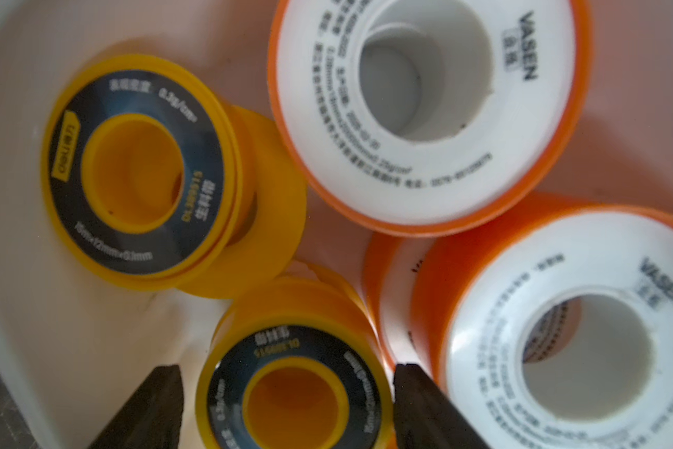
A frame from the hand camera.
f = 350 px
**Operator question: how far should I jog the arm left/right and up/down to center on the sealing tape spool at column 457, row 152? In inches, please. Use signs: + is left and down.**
-1.6, -2.3

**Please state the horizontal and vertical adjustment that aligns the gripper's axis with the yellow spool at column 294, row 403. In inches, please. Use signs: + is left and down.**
-0.1, 0.3

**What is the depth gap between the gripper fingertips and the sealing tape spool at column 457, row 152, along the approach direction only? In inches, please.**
0.5

